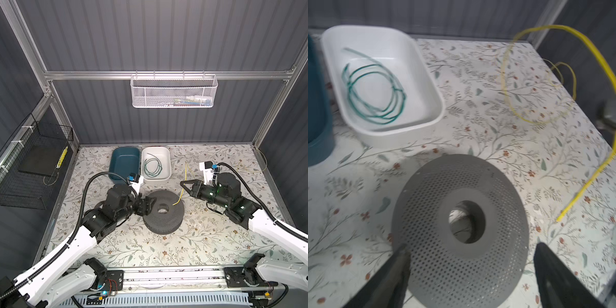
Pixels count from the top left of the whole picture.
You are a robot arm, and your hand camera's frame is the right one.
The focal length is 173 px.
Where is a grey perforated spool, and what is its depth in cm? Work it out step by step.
Pixel: (460, 181)
Opposite edges: (391, 231), (528, 231)
Size in the image = 528 - 391 = 137 px
Actual size ~ 19.6 cm
Distance from the camera = focal length * actual size / size in the image = 173 * 19.6 / 137 = 24.8 cm
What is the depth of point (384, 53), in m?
0.395
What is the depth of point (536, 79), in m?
0.613
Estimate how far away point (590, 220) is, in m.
0.409
